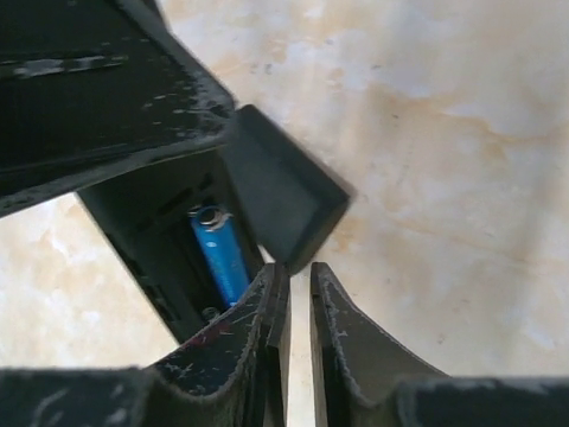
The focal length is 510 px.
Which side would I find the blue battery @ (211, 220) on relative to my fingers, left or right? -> left
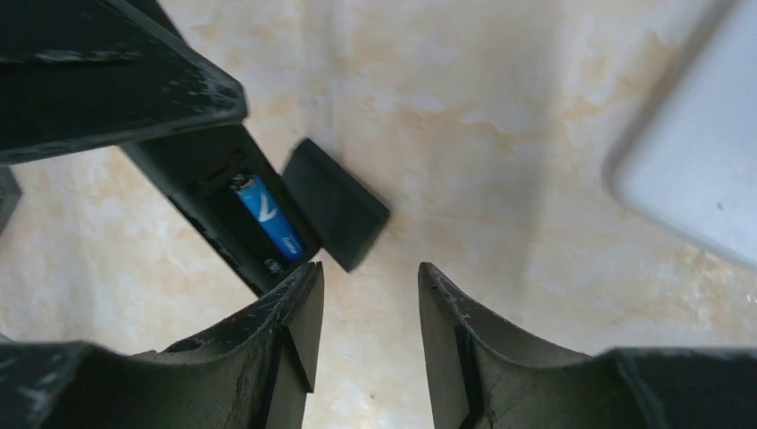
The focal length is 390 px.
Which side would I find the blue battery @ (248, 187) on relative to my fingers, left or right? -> left
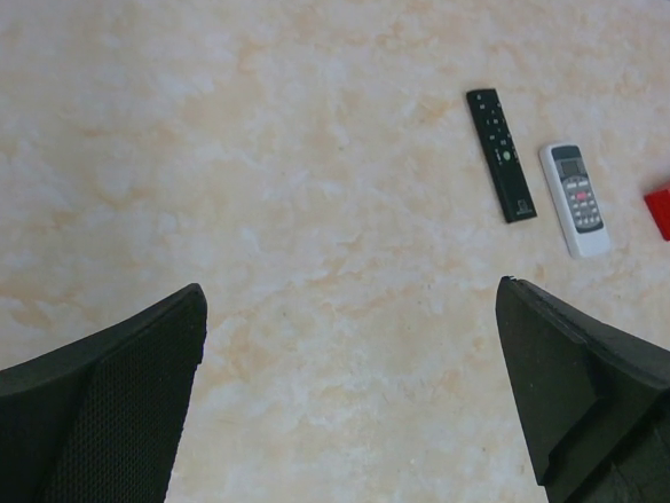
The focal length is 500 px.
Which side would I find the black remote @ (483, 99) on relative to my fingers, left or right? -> right
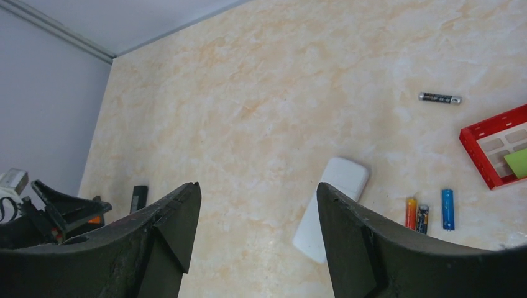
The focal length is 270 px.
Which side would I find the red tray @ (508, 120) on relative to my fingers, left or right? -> right
